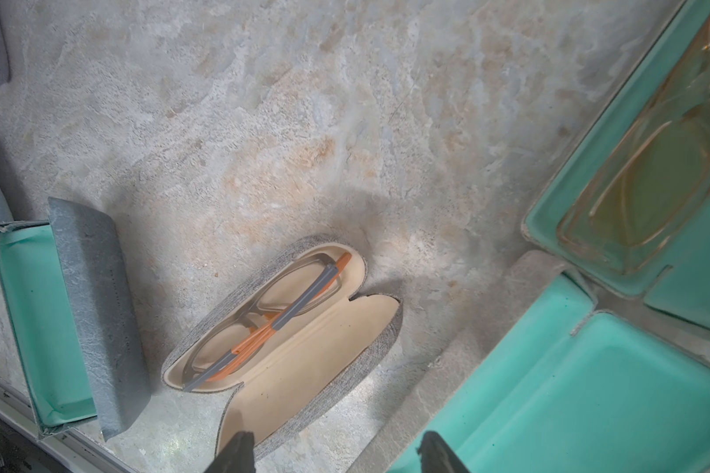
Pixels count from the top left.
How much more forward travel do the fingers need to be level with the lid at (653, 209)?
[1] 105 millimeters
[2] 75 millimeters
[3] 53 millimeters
[2]
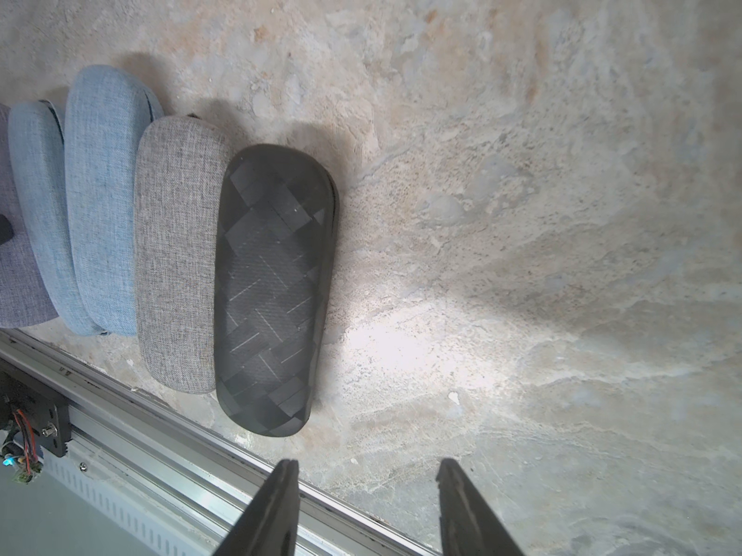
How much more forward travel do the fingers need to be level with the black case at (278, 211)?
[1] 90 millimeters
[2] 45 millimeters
[1]
